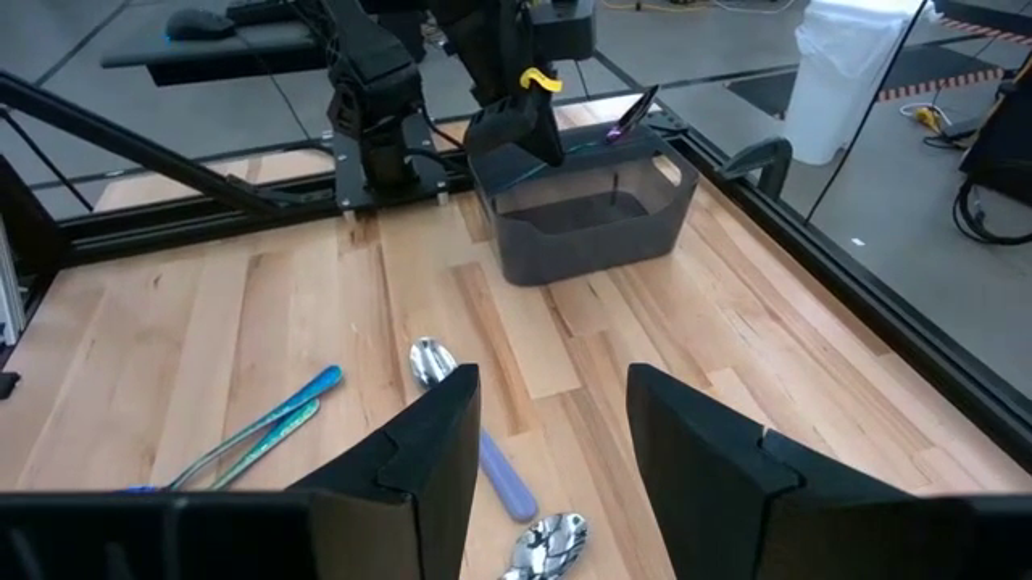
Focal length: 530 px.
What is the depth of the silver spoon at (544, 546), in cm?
31.5
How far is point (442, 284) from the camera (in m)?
0.503
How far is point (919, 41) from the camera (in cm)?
303.4
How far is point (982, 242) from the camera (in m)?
1.777
